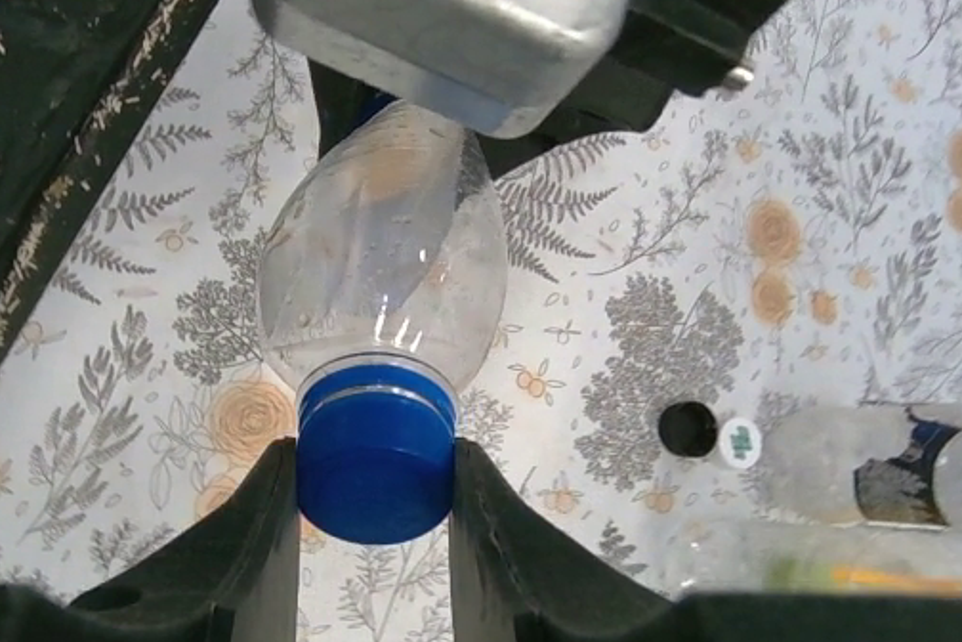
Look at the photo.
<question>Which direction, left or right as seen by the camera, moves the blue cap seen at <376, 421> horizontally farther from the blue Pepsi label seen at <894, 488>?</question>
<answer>left</answer>
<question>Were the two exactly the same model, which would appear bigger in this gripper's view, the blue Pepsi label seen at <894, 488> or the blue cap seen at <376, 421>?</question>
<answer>the blue cap</answer>
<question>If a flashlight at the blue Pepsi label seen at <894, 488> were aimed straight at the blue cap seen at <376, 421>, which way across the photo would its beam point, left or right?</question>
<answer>left</answer>
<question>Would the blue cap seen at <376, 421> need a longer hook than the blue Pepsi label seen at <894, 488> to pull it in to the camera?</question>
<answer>no</answer>
